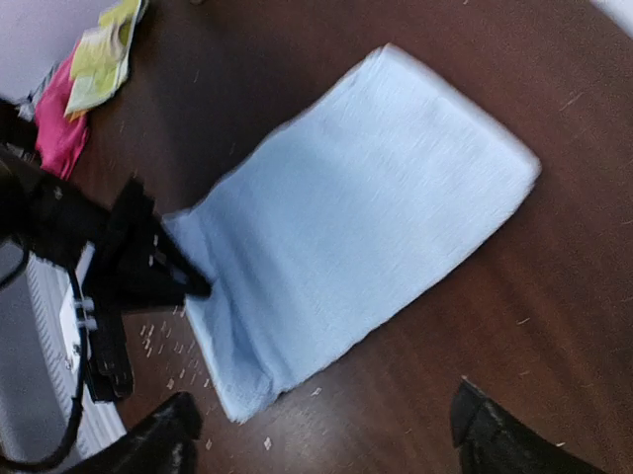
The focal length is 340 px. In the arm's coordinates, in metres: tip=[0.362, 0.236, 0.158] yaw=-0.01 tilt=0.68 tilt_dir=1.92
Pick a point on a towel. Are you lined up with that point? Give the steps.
Towel: at (370, 195)
Going straight down, the gripper lands at: (382, 352)
Offset right in the image ≈ -0.003 m
Offset up in the image ≈ 0.117 m
Image right, in the arm's axes = (cos(yaw), sin(yaw)) = (cos(-0.01), sin(-0.01)) = (1.000, -0.010)
Image up, in the arm's axes = (-sin(yaw), cos(yaw)) = (0.010, 1.000)
Move = offset right · image right + offset up · image up = -0.003 · (1.000, -0.010) + 0.117 · (0.010, 1.000) = (-0.002, 0.117) m
Goal = tip + move = (0.362, 0.236) + (-0.002, 0.117) = (0.360, 0.353) m
Length of the move = √((-0.002)² + 0.117²) = 0.117 m
Lined up (within 0.02 m)? 0.117 ≥ 0.02, so no
